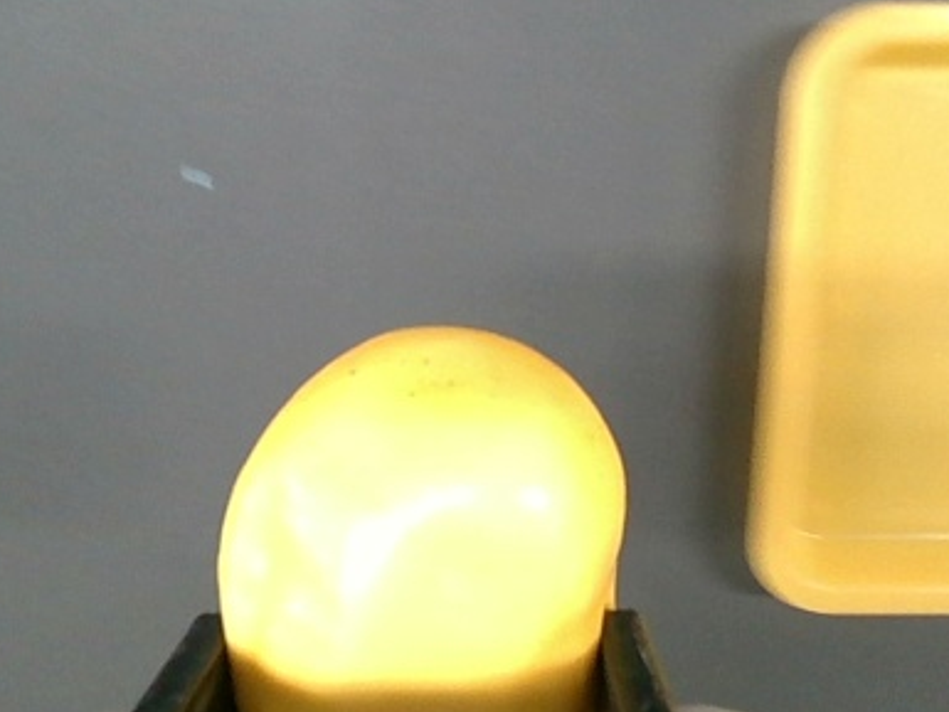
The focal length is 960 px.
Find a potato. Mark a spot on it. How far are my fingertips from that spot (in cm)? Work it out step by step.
Where the fingertips would meet: pixel (421, 699), depth ≈ 16.4 cm
Potato: pixel (425, 550), depth ≈ 13.9 cm
Ahead = object depth - fingertip depth = 13.9 - 16.4 = -2.5 cm
Right of the fingertips ≈ 0.2 cm
Down from the fingertips ≈ -3.1 cm
Straight-line distance = √(ahead² + right² + down²) = √((-2.5)² + 0.2² + (-3.1)²) = 4.0 cm
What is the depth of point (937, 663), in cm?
47.4
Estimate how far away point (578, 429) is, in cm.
15.1
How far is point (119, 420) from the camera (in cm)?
44.7
